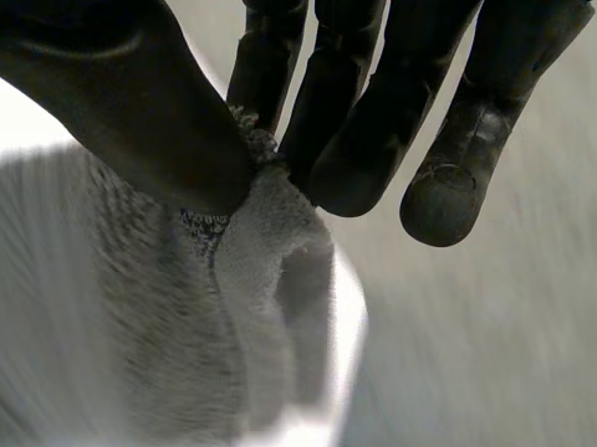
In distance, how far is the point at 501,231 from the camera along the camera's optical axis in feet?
1.89

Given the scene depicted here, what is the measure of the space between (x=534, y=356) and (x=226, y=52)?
1.730ft

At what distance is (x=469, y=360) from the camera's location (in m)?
0.63

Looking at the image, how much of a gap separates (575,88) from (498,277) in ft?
0.73

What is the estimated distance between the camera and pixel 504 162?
0.55 meters

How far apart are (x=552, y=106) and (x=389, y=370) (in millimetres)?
379

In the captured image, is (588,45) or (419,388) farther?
(419,388)

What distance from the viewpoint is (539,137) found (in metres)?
0.54

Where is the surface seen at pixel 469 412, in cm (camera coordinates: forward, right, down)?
(64.0, 22.6, 25.1)

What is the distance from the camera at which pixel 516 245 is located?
576 mm

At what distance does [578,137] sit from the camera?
20.74 inches

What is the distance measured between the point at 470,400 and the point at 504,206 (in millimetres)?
262

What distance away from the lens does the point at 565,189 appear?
545 mm

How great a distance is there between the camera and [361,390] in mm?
684

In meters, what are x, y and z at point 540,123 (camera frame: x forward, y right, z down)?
(0.533, 0.257, -0.106)
